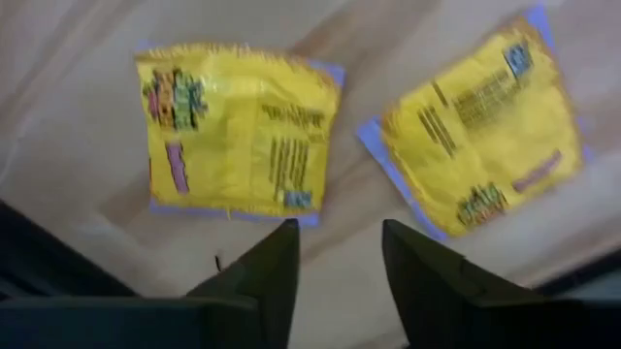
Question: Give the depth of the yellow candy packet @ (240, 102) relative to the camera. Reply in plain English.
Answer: From the lens, the yellow candy packet @ (240, 102) is about 12.3 cm away.

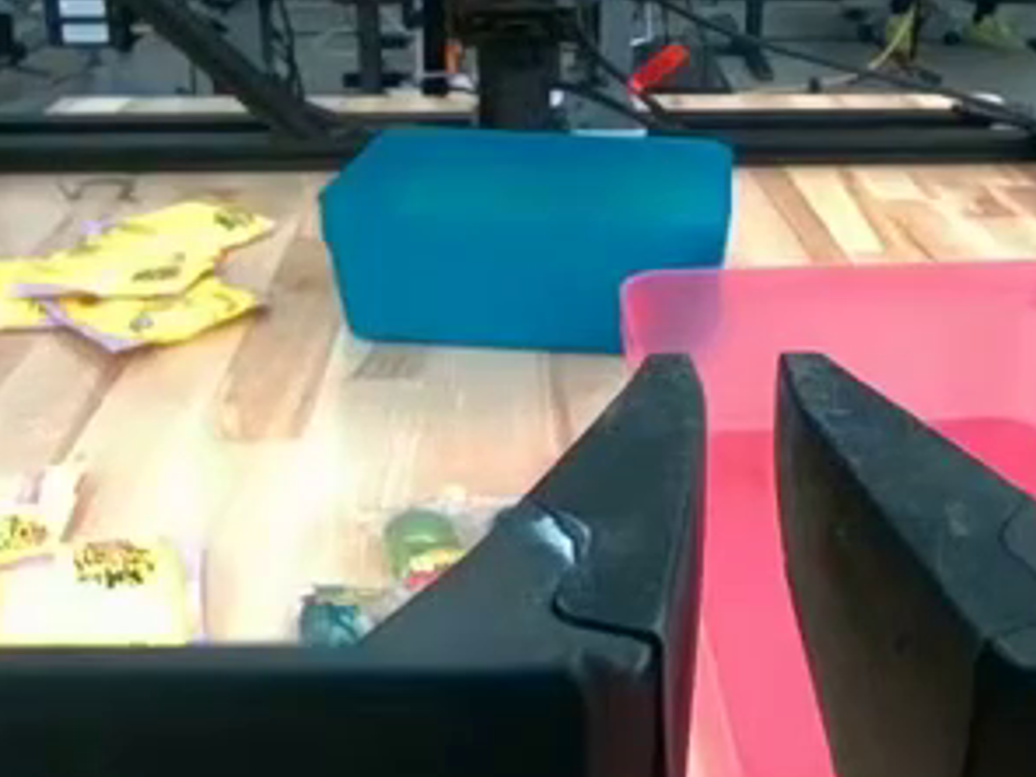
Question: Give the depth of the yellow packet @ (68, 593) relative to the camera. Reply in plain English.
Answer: From the lens, the yellow packet @ (68, 593) is about 32.8 cm away.

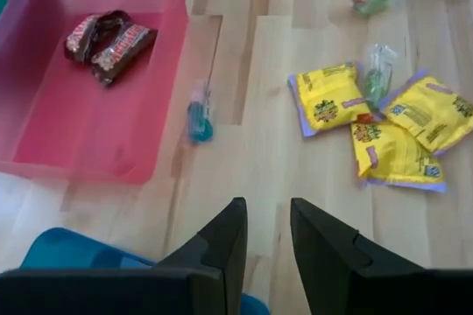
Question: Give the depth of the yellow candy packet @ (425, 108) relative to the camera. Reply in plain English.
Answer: From the lens, the yellow candy packet @ (425, 108) is about 26.6 cm away.

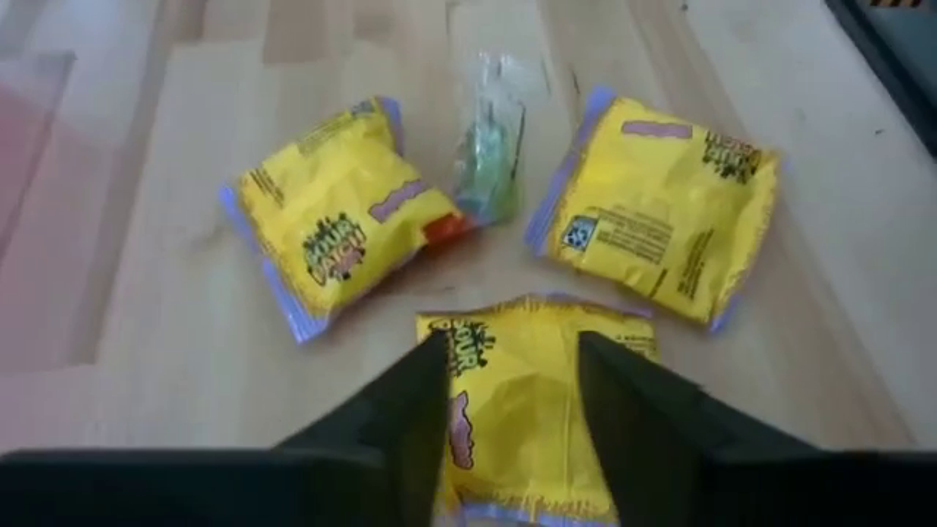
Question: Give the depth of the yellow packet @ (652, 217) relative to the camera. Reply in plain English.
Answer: From the lens, the yellow packet @ (652, 217) is about 16.0 cm away.

